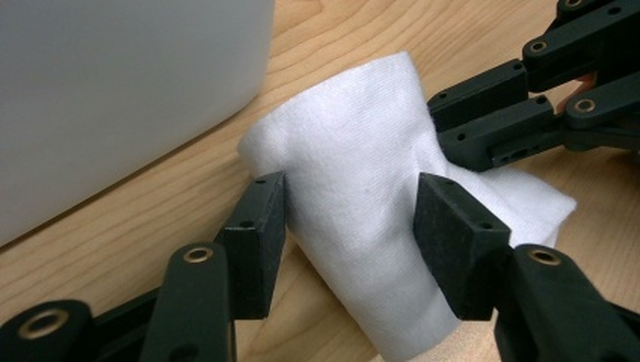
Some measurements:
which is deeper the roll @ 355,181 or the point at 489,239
roll @ 355,181
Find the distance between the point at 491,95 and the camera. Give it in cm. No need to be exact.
19
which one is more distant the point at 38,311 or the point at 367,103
point at 367,103
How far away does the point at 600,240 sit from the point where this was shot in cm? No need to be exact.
23
